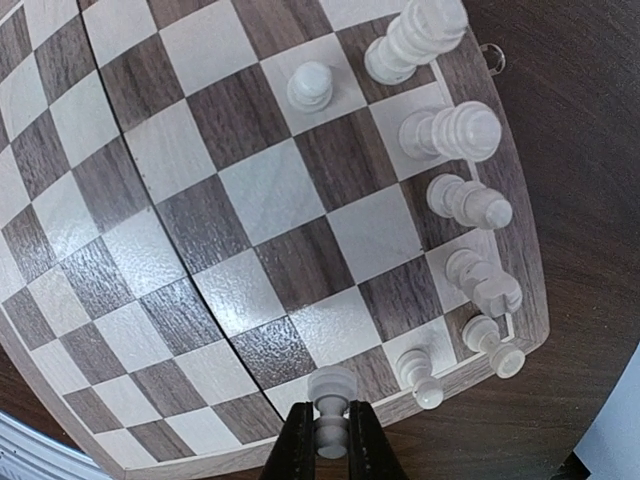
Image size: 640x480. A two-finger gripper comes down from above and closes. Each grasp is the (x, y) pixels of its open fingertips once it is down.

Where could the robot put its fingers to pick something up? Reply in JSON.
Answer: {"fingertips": [[441, 310], [496, 232]]}

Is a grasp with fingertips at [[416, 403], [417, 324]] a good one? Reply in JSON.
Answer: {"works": true}

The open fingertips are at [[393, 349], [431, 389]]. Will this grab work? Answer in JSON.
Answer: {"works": true}

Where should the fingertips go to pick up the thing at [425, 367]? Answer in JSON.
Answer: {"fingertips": [[381, 401], [448, 333]]}

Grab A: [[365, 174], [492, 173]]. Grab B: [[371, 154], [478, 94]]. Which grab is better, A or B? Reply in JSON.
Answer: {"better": "B", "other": "blocked"}

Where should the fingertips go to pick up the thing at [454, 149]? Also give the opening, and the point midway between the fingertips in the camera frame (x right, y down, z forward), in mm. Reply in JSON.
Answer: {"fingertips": [[349, 160], [504, 113]], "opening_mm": 59, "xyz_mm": [35, -34, 103]}

